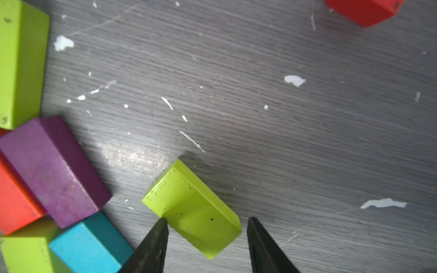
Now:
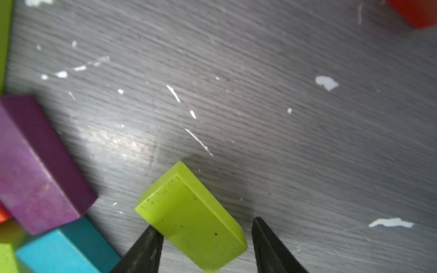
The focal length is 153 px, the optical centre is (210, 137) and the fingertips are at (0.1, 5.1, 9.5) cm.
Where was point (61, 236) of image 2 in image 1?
[84, 227]
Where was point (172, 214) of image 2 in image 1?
[172, 203]
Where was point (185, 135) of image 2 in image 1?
[179, 137]
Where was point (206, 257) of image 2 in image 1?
[206, 242]
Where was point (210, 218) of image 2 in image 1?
[206, 205]
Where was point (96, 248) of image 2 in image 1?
[112, 240]
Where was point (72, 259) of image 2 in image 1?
[93, 248]
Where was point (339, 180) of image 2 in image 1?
[322, 165]
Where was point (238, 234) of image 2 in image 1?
[232, 219]
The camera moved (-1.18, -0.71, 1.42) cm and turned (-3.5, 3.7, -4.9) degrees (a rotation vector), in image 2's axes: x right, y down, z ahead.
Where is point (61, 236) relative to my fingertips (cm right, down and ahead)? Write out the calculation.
Same point in image 1: (84, 227)
Lens distortion: small
With the camera's turn undone = (84, 227) rotated by (3.5, -3.7, 4.9) degrees = (64, 208)
Parallax in y = 208 - 236 = -28 px
Pixels from centre = 208 - 137 = 71 px
Depth = (focal length * move down - pixels from centre * move ahead) / parallax = (153 * (-0.71) - 71 * 1.42) / (-28) = (-108.63 - 100.82) / (-28) = -209.45 / (-28) = 7.5 cm
Right of the camera ~ -7.3 cm
Down from the camera ~ 4.5 cm
Offset = (right, down, depth) - fingertips = (-7.3, 4.5, 7.5) - (0.1, 5.1, 9.5) = (-7.4, -0.6, -2.0) cm
Is that point where the fingertips would close? no
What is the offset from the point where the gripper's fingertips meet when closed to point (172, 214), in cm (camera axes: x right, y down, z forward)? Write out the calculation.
Same point in image 1: (172, 203)
Lens distortion: small
With the camera's turn undone = (172, 203) rotated by (3.5, -3.7, 4.9) degrees = (157, 189)
Parallax in y = 189 - 214 = -25 px
Pixels from centre = 189 - 137 = 52 px
Depth = (focal length * move down - pixels from centre * move ahead) / parallax = (153 * (-0.71) - 52 * 1.42) / (-25) = (-108.63 - 73.84) / (-25) = -182.47 / (-25) = 7.3 cm
Right of the camera ~ -1.8 cm
Down from the camera ~ 3.4 cm
Offset = (right, down, depth) - fingertips = (-1.8, 3.4, 7.3) - (0.1, 5.1, 9.5) = (-1.9, -1.7, -2.2) cm
Is that point where the fingertips would close? no
